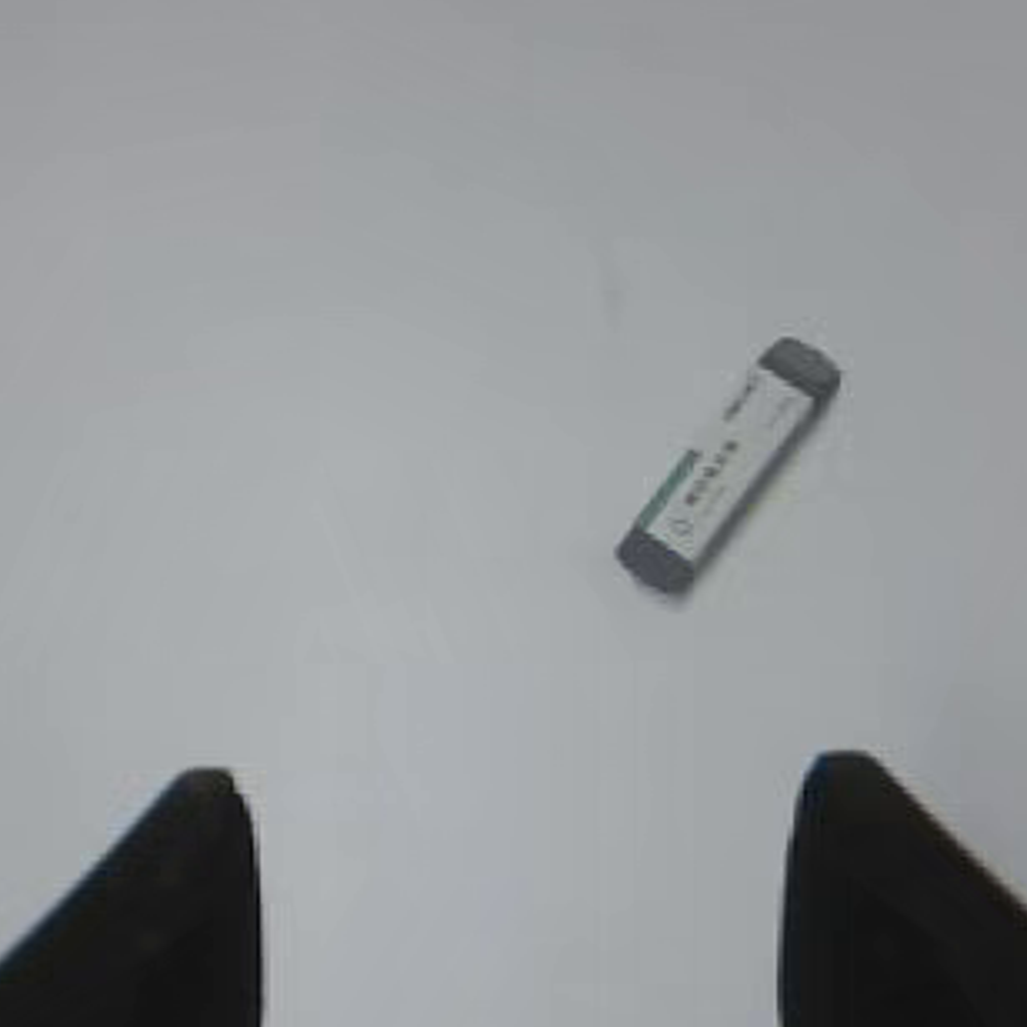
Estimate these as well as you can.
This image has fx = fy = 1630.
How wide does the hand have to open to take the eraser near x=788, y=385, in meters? about 0.017 m
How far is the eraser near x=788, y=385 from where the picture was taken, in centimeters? about 34.9 cm
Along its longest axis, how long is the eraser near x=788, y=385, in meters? about 0.062 m
